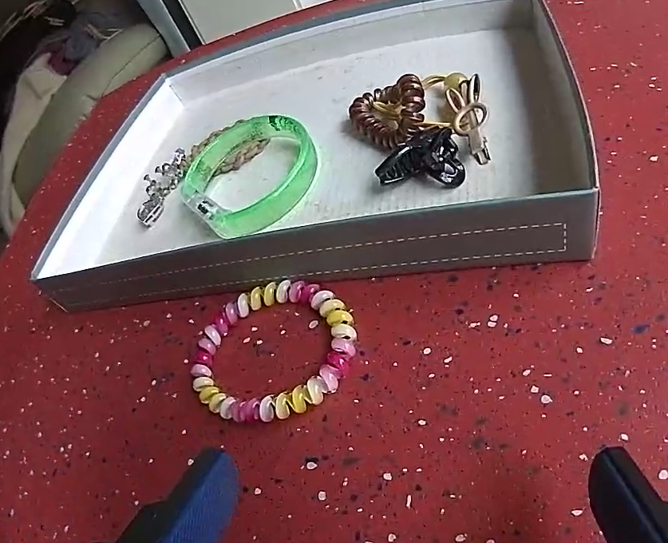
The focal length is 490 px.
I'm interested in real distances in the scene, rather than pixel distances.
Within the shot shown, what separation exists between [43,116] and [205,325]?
1005 millimetres

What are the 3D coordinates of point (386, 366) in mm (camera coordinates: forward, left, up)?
(171, -18, -34)

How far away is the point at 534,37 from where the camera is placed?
270 millimetres

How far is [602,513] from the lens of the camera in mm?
88

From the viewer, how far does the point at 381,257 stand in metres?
0.18

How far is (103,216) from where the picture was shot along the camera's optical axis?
30.8 centimetres

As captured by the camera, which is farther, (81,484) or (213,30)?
(213,30)

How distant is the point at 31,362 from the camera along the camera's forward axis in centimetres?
27.0

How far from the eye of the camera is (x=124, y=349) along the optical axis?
0.23 metres

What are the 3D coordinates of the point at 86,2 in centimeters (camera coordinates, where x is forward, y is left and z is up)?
(114.2, 74.4, 78.6)

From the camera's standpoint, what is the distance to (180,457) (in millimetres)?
182

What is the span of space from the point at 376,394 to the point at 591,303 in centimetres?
8.3

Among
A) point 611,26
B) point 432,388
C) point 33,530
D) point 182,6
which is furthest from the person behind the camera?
point 182,6

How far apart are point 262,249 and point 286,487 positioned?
0.09m

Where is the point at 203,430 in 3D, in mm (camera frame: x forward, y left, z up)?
(186, 54, -62)

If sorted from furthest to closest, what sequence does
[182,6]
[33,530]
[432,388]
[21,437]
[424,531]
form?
[182,6] > [21,437] > [33,530] > [432,388] > [424,531]

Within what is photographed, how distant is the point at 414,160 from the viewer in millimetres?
214

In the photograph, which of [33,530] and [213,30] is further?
[213,30]

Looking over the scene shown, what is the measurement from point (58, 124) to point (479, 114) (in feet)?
3.16

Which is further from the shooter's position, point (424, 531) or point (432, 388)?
point (432, 388)

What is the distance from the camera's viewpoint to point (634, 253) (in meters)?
0.16

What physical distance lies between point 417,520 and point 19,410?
0.25 meters

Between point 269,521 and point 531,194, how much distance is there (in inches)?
6.43
